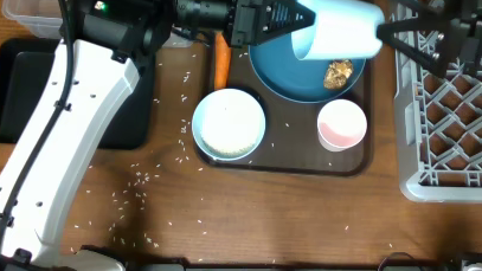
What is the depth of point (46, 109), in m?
0.439
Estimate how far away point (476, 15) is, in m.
0.510
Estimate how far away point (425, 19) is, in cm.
52.4
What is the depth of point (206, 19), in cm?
55.1
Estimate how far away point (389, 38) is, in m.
0.552
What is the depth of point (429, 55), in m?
0.546
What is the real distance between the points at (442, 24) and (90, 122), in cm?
33.0
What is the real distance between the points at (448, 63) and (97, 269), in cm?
44.0
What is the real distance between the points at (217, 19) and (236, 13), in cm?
3.1
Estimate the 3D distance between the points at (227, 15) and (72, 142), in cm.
20.4
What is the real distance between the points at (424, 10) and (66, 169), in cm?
41.9
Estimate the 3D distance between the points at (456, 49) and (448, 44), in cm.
1.3
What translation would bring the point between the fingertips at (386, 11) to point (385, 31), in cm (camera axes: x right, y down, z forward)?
-1.0, 2.5, -3.6
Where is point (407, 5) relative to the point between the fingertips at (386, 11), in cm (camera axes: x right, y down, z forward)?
3.2, -1.0, 3.1
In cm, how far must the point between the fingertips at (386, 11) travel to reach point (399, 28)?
5.1
